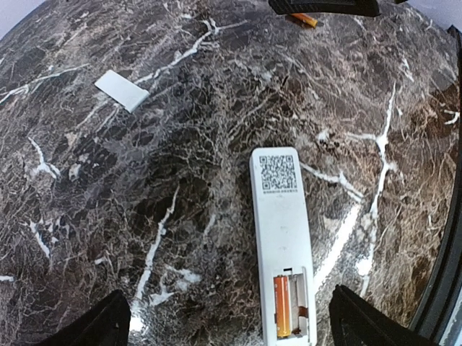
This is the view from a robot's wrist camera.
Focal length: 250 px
The separation between the fingertips and the QR label at 278,169 measures 11 centimetres.
To aim the arm at the white rectangle at 119,88, jog it 11 centimetres left and 8 centimetres up.
The orange battery at 281,281 lies roughly 7 centimetres from the fingertips.
